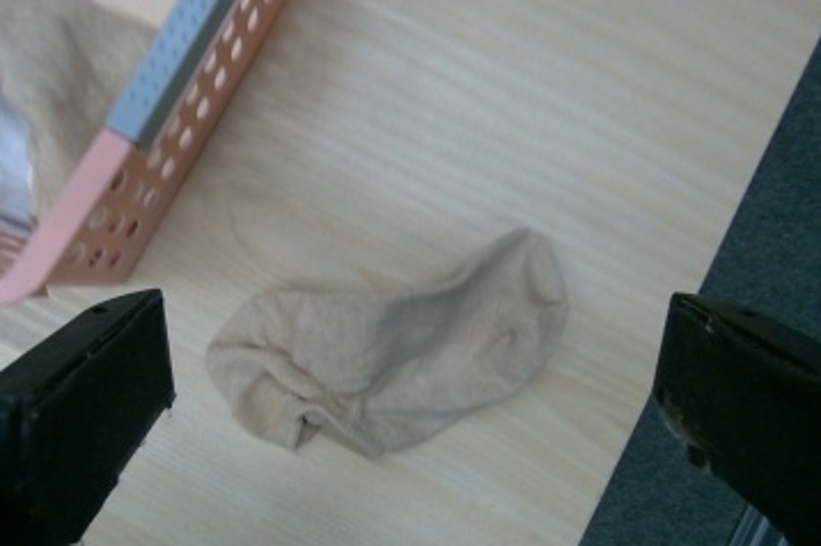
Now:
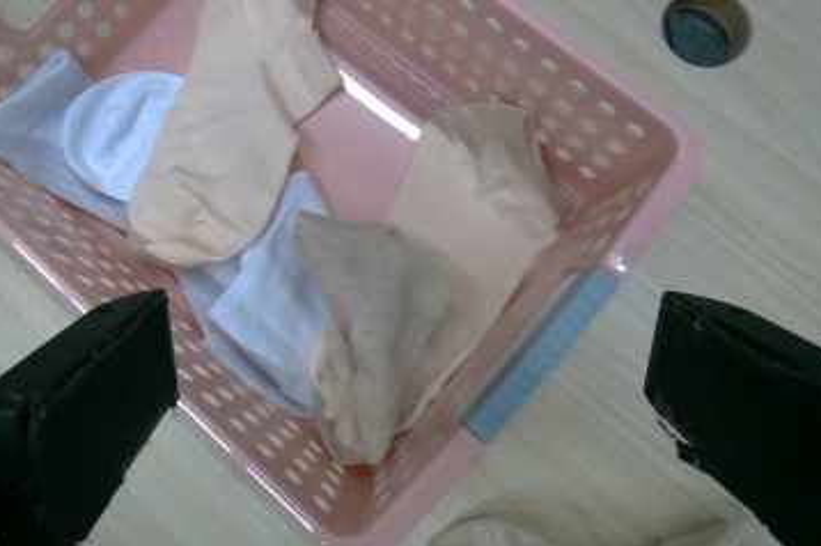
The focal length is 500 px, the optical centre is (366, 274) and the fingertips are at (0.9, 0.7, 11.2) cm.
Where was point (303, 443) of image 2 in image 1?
[9, 249]
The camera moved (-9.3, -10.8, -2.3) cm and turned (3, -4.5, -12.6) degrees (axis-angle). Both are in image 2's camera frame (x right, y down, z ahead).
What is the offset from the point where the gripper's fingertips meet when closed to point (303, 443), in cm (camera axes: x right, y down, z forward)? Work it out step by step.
Match in image 1: (9, 249)
Lens distortion: small
Corrected for the turn = (9, 249) rotated by (-3, 4.5, 12.6) degrees = (77, 207)
Parallax in y = 207 - 443 = -236 px
Pixels from centre = 207 - 274 = -67 px
Depth = (focal length * move down - pixels from centre * move ahead) / parallax = (500 * (-10.8) - (-67) * (-2.3)) / (-236) = (-5400 - 154.1) / (-236) = -5554.1 / (-236) = 23.5 cm
Right of the camera = (x - centre x) * depth / focal length = (303 - 366) * 23.5 / 500 = -3.0 cm
Down from the camera = (y - centre y) * depth / focal length = (443 - 274) * 23.5 / 500 = 7.9 cm
From the fingertips = (right, down, depth) - fingertips = (-3.0, 7.9, 23.5) - (0.9, 0.7, 11.2) = (-3.9, 7.2, 12.3) cm
Is that point where the fingertips would close? no
